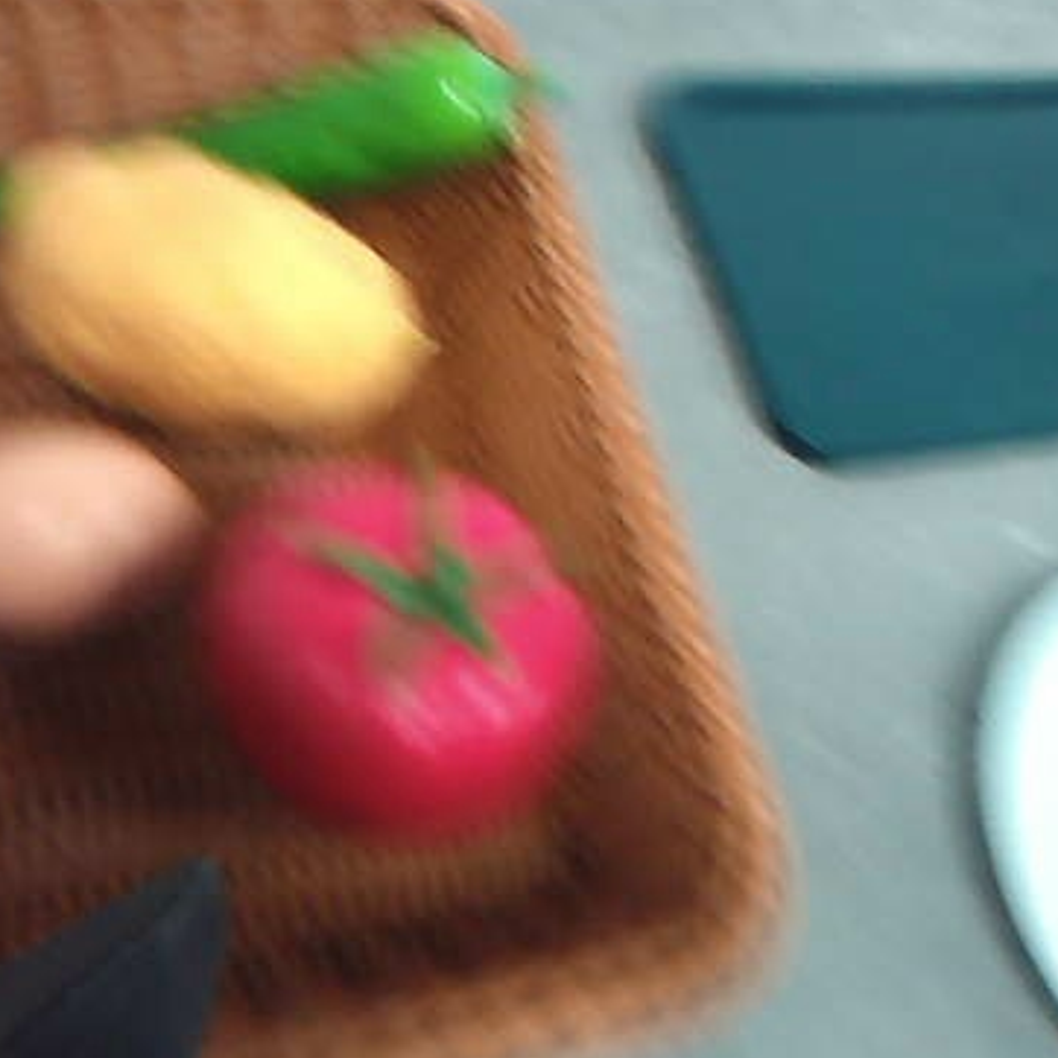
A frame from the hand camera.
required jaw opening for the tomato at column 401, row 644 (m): 0.082
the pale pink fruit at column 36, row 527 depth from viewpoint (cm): 29.3
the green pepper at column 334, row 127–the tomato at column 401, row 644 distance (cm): 16.5
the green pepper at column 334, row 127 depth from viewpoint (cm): 35.8
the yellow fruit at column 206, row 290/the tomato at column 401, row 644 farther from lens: yellow fruit
